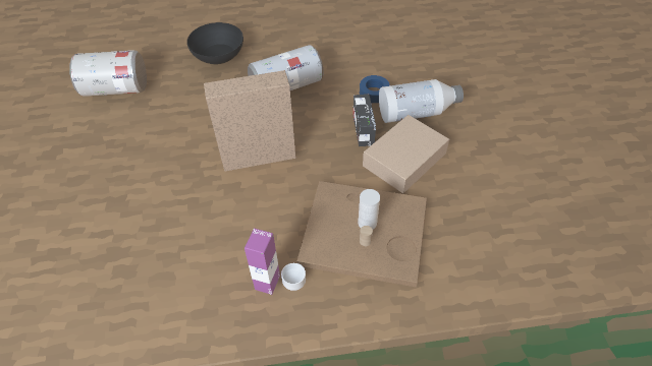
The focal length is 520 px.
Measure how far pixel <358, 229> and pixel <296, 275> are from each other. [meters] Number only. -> 0.11
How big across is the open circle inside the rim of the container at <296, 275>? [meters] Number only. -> 0.03
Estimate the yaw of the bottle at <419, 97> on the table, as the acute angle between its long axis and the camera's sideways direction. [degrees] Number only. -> 11
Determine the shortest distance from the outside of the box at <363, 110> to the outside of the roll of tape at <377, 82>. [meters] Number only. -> 0.03
